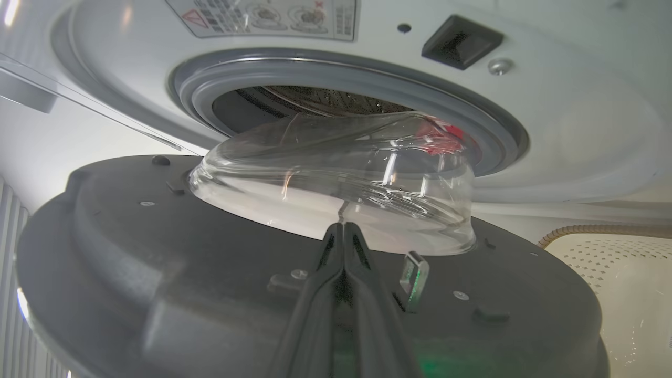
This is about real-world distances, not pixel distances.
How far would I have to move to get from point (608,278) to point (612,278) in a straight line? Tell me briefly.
Roughly 5 mm.
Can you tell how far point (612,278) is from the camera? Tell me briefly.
335 mm.
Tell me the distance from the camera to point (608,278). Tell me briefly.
It's 337 mm away.
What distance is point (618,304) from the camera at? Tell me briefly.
Point (618,304) sits about 333 mm away.
